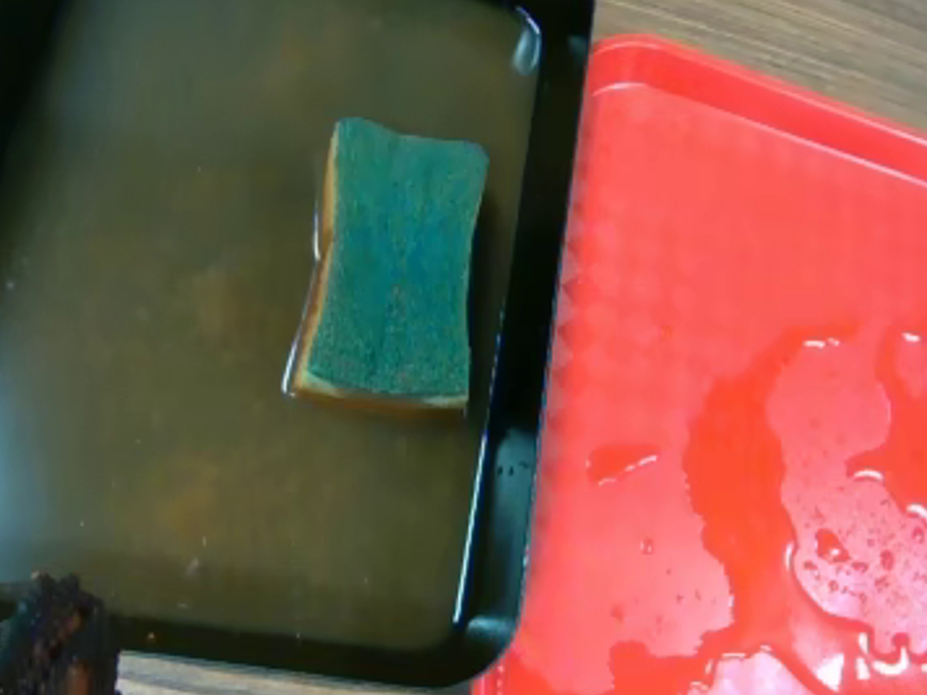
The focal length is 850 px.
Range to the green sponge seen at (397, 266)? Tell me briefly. Its depth is about 10.8 inches.
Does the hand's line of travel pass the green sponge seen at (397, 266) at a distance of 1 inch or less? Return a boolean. False
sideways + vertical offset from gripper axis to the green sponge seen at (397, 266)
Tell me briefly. It's 1.8 inches to the left and 1.1 inches down.
